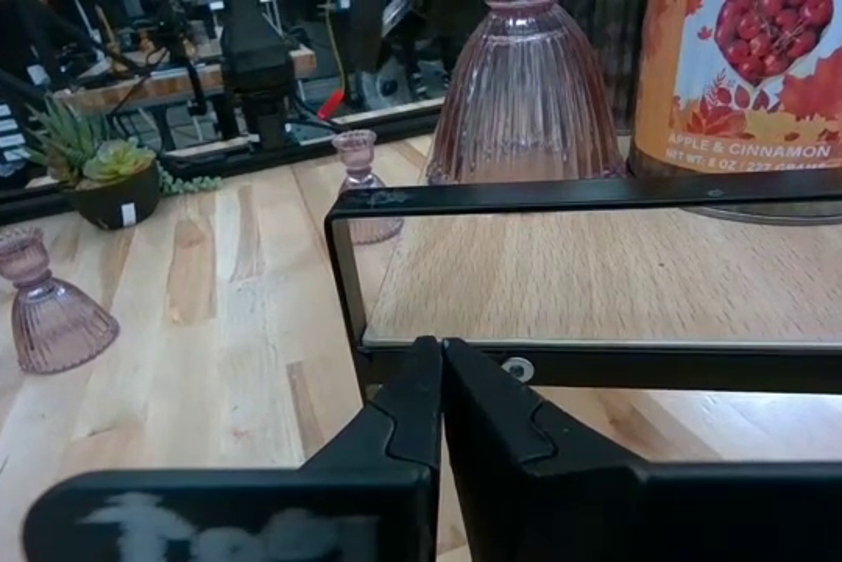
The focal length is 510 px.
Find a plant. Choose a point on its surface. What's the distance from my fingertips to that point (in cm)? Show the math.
Where the fingertips would meet: pixel (449, 365), depth ≈ 10.9 cm
Plant: pixel (72, 133), depth ≈ 54.4 cm
Ahead = object depth − fingertip depth = 54.4 − 10.9 = 43.5 cm
Right of the fingertips ≈ -36.7 cm
Down from the fingertips ≈ -17.7 cm
Total distance = √(ahead² + right² + down²) = √(43.5² + (-36.7)² + (-17.7)²) = 59.6 cm
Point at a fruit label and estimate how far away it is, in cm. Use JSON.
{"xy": [772, 72], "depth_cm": 12.1}
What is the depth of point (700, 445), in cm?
24.6
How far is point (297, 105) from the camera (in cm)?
68.9
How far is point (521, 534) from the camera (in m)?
0.063
